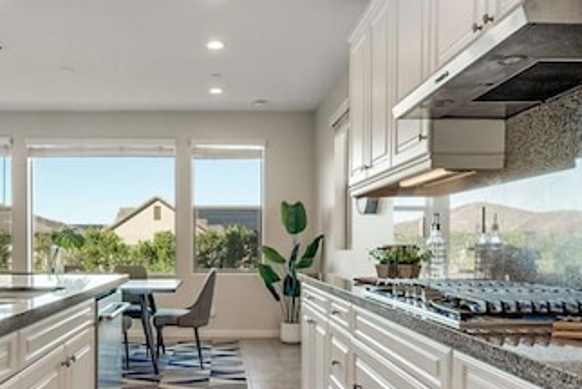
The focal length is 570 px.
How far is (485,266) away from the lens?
274 centimetres

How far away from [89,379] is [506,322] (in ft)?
6.06

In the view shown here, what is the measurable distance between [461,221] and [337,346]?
3.07 feet

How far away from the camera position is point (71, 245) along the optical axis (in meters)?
6.79

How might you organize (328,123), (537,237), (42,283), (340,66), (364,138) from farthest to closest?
1. (328,123)
2. (340,66)
3. (364,138)
4. (42,283)
5. (537,237)

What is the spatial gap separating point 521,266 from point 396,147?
30.6 inches

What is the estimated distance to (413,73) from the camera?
8.44 feet

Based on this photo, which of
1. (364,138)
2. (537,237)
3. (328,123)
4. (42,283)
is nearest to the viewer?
(537,237)

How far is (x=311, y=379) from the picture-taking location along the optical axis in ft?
10.9

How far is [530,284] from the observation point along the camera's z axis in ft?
7.36

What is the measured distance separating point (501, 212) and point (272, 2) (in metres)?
2.17

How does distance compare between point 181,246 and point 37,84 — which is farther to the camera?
point 181,246

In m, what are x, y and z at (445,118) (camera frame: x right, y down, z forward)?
(0.63, -0.30, 2.52)

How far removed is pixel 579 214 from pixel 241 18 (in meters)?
2.86

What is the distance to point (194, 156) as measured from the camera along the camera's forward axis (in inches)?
277

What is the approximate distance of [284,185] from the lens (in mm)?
7190

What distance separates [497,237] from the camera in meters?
2.64

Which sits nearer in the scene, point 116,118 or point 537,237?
point 537,237

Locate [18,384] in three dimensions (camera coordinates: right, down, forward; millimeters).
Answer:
(-787, 549, 1534)

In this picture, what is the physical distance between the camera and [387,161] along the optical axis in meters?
2.96

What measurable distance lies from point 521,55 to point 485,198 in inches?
46.0

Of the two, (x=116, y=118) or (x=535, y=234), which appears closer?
(x=535, y=234)

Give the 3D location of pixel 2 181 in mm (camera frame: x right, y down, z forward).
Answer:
(-3562, -162, 6745)
